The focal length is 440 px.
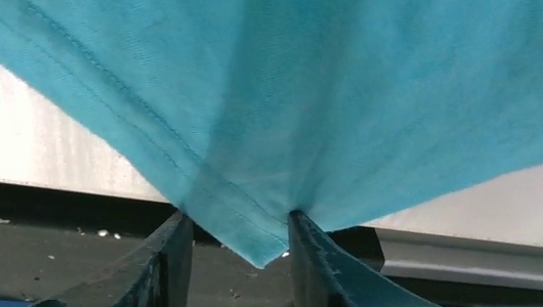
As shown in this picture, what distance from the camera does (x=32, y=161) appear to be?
0.403ft

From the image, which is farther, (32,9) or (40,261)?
(40,261)

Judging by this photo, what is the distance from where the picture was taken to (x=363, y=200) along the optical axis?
0.444ft

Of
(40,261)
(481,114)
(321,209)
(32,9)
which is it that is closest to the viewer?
(32,9)

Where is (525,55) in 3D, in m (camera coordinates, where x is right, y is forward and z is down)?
(0.058, 0.103, -0.022)

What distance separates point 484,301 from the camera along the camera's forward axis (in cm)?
18.7

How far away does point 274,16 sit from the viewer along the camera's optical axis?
9.2cm

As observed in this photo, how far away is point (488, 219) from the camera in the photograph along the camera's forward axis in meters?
0.153

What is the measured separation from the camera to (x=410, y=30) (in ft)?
0.319

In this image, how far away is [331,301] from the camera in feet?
0.251

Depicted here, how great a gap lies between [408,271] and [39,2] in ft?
0.501

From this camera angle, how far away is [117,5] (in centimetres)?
8.9

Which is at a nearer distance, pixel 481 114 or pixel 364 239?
pixel 481 114

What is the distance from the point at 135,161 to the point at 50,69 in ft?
0.113

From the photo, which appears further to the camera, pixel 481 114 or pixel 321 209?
pixel 321 209

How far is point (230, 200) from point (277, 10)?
63 millimetres

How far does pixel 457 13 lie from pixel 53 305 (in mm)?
95

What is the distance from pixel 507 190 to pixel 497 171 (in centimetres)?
1.4

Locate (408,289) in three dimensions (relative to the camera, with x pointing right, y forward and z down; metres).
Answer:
(0.055, 0.181, 0.055)

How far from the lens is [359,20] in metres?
0.095

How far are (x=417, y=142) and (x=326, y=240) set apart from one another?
3.6 cm

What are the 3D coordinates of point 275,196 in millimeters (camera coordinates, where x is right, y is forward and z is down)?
(1, 133, 13)

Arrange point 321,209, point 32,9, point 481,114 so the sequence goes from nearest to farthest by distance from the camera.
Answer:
1. point 32,9
2. point 481,114
3. point 321,209
